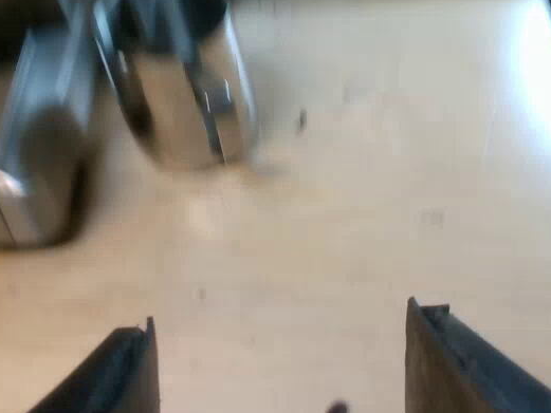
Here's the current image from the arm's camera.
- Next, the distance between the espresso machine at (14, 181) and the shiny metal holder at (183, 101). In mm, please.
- 94 millimetres
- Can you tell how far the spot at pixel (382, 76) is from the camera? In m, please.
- 0.418 metres
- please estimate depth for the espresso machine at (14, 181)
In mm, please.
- 327 millimetres
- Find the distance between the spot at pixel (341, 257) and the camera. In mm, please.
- 341 millimetres
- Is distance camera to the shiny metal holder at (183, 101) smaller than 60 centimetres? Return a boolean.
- True
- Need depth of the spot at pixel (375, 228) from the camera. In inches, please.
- 13.8 inches
